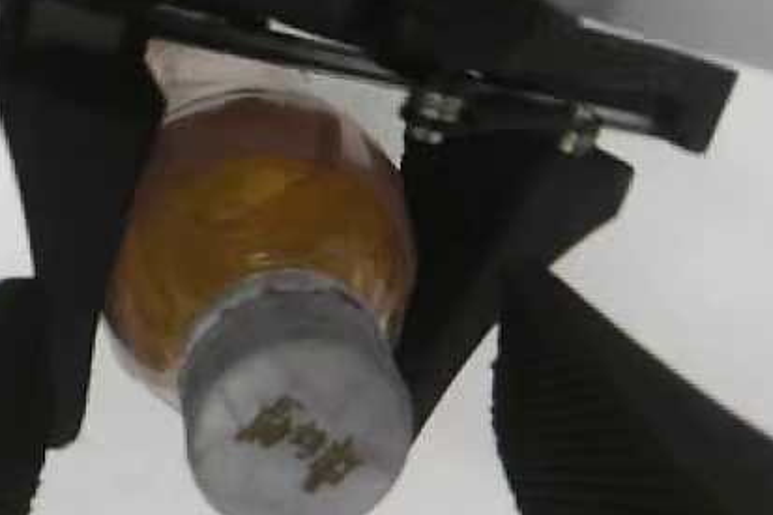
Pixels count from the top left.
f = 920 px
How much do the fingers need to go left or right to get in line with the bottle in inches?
left: 0.1
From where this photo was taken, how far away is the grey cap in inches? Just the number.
4.7
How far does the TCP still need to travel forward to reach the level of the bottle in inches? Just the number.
0.6
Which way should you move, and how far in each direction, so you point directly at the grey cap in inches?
right: 0.1; down: 0.2
